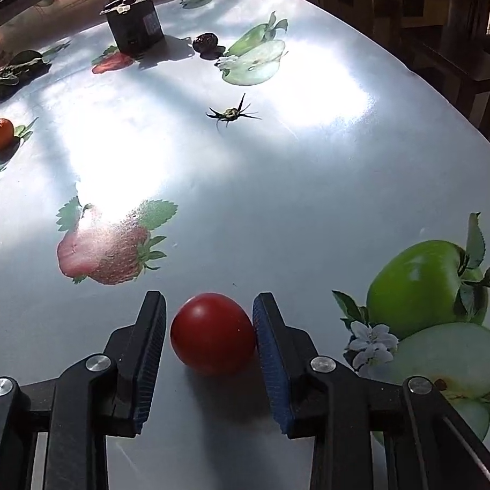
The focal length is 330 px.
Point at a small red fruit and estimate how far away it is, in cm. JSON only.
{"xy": [212, 337], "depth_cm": 10.5}
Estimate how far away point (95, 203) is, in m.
0.20
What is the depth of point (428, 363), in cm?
9.3
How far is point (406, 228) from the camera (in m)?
0.12
